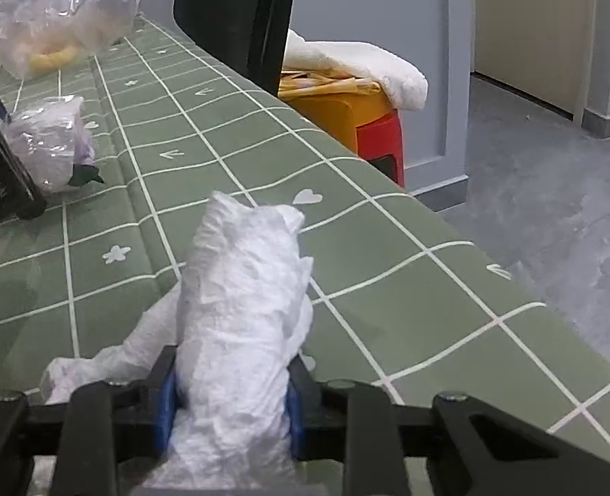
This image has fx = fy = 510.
Q1. Along the viewing direction, how far away is the crumpled white plastic bag seen at (247, 300) (centimeters)?
A1. 10.8

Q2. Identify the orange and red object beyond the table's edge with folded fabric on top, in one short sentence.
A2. It looks like a stack of plastic stools.

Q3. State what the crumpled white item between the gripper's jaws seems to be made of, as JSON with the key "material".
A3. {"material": "soft paper tissue or thin cloth"}

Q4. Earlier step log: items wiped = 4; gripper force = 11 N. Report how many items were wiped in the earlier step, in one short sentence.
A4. In the earlier step, 4 items were wiped.

Q5. What's the depth to the green checked table seen at (412, 300) (centimeters)?
A5. 19.4

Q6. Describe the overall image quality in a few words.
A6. Slightly soft and grainy, indoor lighting

